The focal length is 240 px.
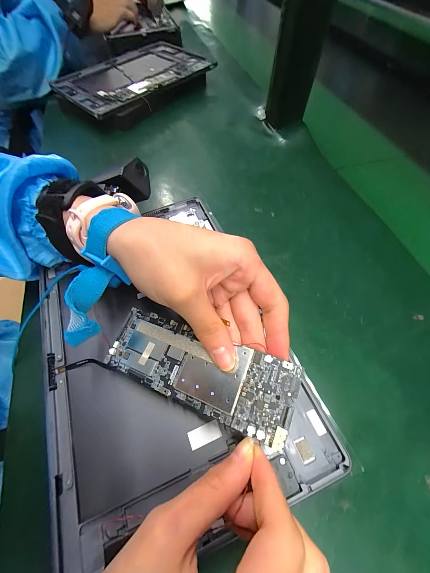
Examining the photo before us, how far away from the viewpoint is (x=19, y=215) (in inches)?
7.36

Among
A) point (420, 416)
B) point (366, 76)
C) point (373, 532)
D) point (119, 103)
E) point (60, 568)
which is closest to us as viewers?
point (60, 568)

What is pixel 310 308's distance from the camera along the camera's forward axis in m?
0.219

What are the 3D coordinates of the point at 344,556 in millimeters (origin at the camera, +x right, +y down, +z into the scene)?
(79, 164, 143)

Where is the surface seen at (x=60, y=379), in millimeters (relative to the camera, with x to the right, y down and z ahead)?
(-111, 67, 170)

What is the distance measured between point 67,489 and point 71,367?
7.2 centimetres

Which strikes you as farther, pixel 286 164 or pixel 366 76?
pixel 366 76

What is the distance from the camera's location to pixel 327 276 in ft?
0.766

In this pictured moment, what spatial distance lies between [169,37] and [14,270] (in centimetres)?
56.5

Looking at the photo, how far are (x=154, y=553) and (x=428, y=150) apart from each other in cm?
89.3

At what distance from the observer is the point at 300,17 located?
0.252 metres

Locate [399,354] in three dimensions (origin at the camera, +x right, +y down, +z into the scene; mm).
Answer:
(154, 57, 197)

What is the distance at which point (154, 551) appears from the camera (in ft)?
0.296

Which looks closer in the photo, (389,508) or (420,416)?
(389,508)

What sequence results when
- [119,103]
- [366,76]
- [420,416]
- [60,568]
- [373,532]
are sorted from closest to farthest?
[60,568]
[373,532]
[420,416]
[119,103]
[366,76]

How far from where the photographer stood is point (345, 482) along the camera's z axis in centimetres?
15.9

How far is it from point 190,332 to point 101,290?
0.209 feet

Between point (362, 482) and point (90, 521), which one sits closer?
point (90, 521)

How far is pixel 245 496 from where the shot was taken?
0.112 meters

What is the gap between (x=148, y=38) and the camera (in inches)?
19.53

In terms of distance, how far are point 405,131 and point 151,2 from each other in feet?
2.199

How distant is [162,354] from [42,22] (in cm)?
61.2

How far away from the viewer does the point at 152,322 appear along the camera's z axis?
167 millimetres
